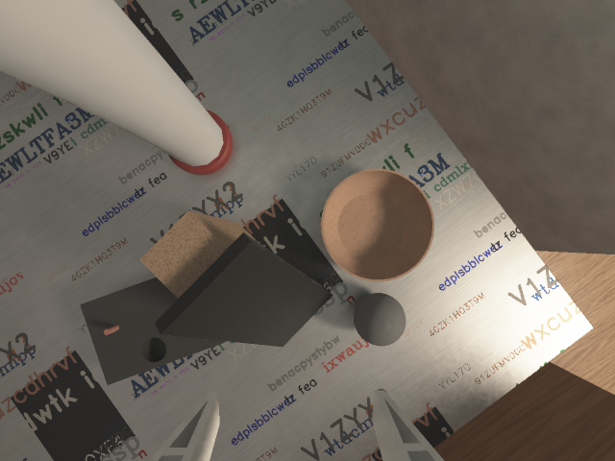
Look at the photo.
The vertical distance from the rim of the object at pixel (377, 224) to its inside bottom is 0.045 m.
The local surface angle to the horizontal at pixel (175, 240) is 0 degrees.
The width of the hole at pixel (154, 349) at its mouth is 0.031 m.
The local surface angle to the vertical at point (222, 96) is 90 degrees.
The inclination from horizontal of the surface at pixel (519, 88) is 90 degrees.
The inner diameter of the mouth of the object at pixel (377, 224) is 0.139 m.
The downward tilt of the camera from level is 88 degrees.
